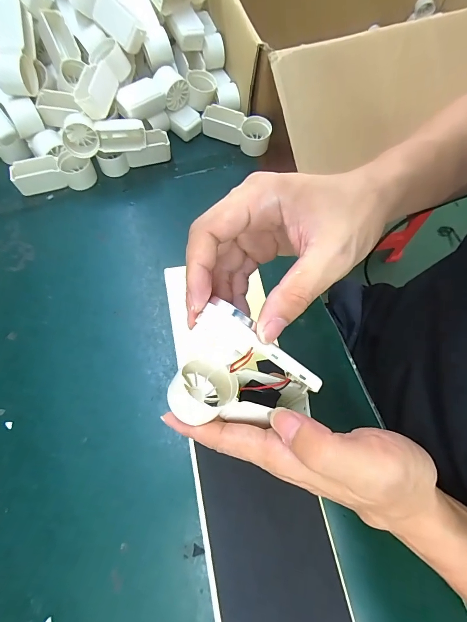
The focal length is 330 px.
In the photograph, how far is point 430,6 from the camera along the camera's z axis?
0.79m

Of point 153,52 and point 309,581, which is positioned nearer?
point 309,581

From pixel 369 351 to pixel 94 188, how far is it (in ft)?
1.34

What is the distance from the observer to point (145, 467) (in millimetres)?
301

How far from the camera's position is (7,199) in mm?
392

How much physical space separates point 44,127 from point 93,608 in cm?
49.2

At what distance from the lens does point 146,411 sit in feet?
1.04

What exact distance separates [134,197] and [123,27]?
0.19 metres

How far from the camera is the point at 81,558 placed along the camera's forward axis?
0.895 ft

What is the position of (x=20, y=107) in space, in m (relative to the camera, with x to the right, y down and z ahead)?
(-0.251, -0.239, 0.367)

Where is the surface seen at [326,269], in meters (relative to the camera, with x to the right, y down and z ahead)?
(0.051, -0.023, 0.183)

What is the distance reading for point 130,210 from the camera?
398 millimetres

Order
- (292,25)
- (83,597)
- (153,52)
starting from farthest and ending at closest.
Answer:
1. (292,25)
2. (153,52)
3. (83,597)

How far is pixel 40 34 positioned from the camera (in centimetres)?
37.7

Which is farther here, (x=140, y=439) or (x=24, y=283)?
(x=24, y=283)

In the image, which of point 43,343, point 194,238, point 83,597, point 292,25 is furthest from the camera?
point 292,25

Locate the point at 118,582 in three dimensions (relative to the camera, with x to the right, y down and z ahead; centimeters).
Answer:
(-9.5, 22.2, 27.1)

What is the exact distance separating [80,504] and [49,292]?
21.3cm

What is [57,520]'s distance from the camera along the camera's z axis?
0.920 feet

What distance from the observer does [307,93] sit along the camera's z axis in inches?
14.09

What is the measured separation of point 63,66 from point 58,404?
15.95 inches

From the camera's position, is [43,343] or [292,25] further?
[292,25]

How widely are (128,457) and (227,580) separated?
0.13 metres
